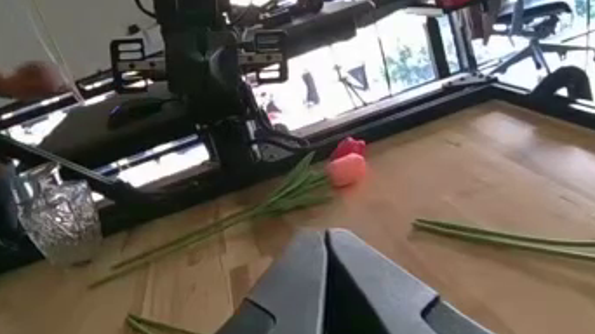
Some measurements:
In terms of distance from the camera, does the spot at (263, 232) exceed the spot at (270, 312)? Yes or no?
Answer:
Yes
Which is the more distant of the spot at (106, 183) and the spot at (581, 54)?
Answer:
The spot at (581, 54)
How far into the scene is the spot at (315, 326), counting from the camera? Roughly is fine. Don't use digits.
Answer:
Seven centimetres
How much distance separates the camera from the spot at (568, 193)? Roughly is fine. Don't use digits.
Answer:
Fifty centimetres
